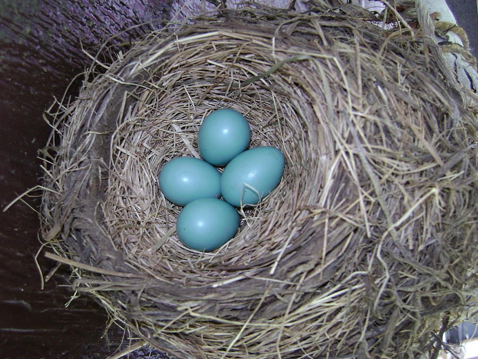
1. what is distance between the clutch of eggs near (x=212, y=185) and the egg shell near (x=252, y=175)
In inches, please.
around 0.8 in
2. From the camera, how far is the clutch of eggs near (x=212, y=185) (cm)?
around 20.8 cm
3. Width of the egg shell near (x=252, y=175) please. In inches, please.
around 0.7 in
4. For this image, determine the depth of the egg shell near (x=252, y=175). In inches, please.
around 7.7 in
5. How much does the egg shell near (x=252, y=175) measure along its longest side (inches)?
around 1.1 in
